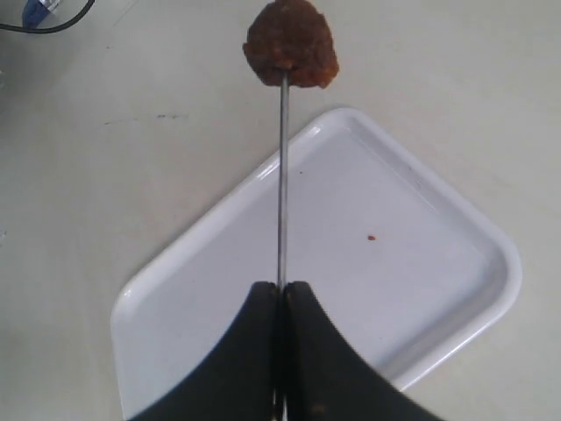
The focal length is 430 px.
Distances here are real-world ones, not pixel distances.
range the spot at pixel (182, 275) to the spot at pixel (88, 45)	61.5 cm
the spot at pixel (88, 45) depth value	79.1 cm
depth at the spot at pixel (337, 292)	26.7 cm
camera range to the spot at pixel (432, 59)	32.7 cm
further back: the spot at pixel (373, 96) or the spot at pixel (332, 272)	the spot at pixel (373, 96)
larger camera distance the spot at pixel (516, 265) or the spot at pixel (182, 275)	the spot at pixel (182, 275)
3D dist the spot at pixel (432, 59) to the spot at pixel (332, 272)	17.9 cm
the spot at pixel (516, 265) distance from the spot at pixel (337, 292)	10.0 cm
